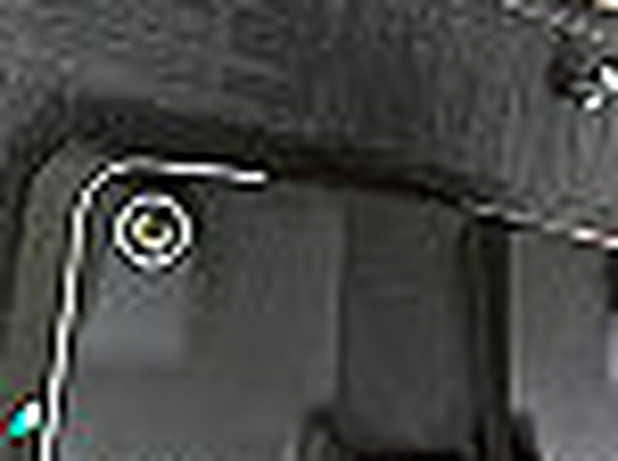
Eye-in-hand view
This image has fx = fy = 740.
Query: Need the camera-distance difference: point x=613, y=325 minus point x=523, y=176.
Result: about -12.5 inches
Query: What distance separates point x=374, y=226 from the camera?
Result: about 28.8 inches
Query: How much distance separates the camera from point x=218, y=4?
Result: about 35.4 inches
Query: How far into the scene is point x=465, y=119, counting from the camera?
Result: about 42.2 inches
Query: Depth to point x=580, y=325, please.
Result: about 30.7 inches
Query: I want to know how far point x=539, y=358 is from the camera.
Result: about 29.4 inches
